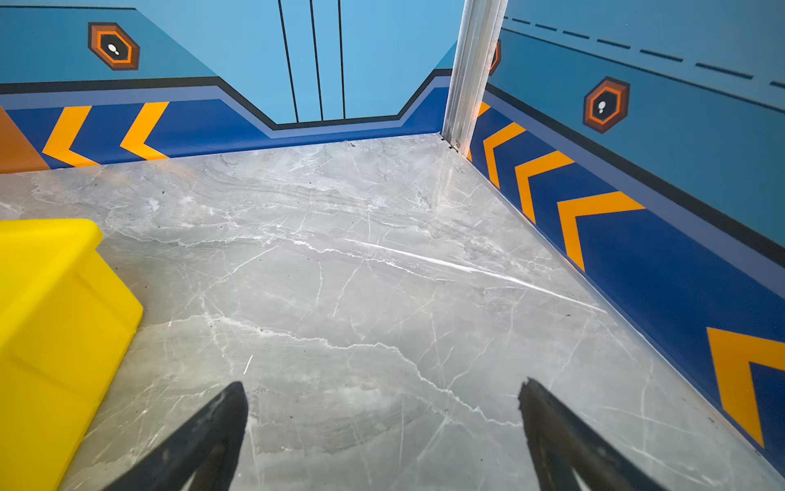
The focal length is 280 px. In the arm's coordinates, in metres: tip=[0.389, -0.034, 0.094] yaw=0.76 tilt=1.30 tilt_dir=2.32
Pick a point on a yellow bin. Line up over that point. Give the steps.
Yellow bin: pixel (69, 309)
Going straight down, the gripper lands at: (375, 458)
Error right in the image ≈ -0.160 m
Error up in the image ≈ 0.049 m
Image right, in the arm's axes = (cos(yaw), sin(yaw)) = (cos(0.76), sin(0.76)) = (0.725, 0.689)
Image up, in the arm's axes = (-sin(yaw), cos(yaw)) = (-0.689, 0.725)
Move = error right × image right + error up × image up = -0.160 × (0.725, 0.689) + 0.049 × (-0.689, 0.725) = (-0.150, -0.075) m
Target = tip + move = (0.389, -0.034) + (-0.150, -0.075) = (0.239, -0.109) m
Length of the move = √((-0.150)² + (-0.075)²) = 0.168 m
Lined up before moving (within 0.02 m)? 0.168 ≥ 0.02, so no
